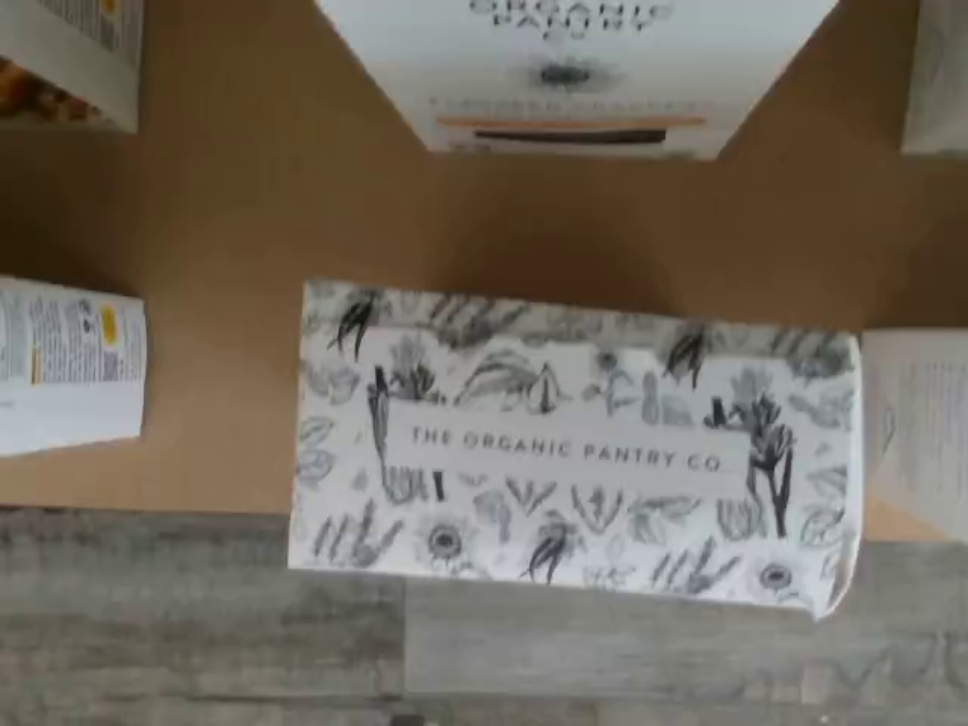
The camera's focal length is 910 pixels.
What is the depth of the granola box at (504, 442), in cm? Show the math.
Physical size ≈ 12.1 cm
Opposite edges: (299, 423), (860, 475)
Size in the image = sqrt((860 - 299)^2 + (475 - 423)^2) = 563 px
Depth = focal length * physical size / size in the image = 910 * 12.1 / 563 = 19.6 cm
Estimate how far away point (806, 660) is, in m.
0.45
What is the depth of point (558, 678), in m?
0.45
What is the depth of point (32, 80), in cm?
33.6
